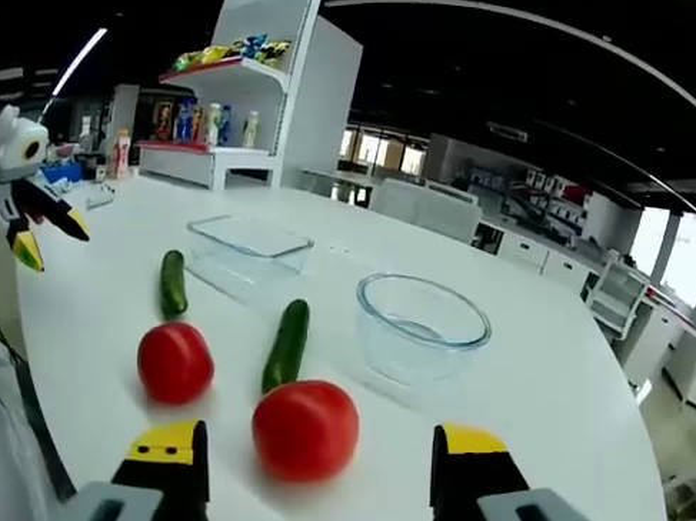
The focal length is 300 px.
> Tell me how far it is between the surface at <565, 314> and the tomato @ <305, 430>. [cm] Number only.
76.0
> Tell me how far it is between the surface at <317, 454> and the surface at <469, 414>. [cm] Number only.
19.2
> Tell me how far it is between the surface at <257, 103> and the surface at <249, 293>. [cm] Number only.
116.0
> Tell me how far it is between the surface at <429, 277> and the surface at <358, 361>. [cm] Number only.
35.8
